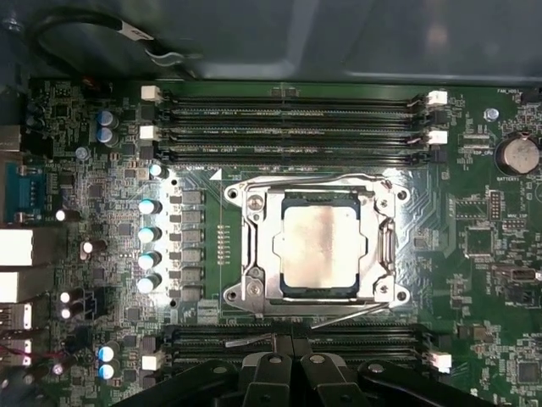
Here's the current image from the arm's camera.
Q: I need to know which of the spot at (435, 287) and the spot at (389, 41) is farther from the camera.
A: the spot at (435, 287)
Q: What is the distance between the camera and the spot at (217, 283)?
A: ~18.5 cm
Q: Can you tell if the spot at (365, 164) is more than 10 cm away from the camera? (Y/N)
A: Y
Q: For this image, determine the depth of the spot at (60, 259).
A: ~18.1 cm
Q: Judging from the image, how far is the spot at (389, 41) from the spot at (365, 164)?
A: ~6.4 cm
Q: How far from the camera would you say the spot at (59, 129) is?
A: ~18.4 cm
